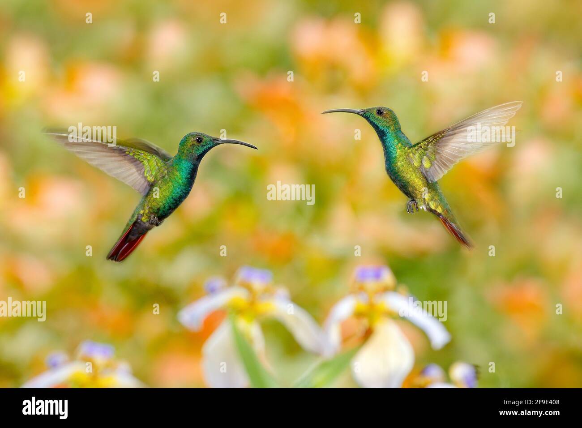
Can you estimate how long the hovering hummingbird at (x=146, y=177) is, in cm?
12.8

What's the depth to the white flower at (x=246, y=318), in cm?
65.4

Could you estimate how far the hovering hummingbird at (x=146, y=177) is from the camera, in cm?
62.3

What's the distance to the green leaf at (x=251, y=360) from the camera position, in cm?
55.4

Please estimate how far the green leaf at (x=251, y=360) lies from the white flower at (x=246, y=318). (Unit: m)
0.101

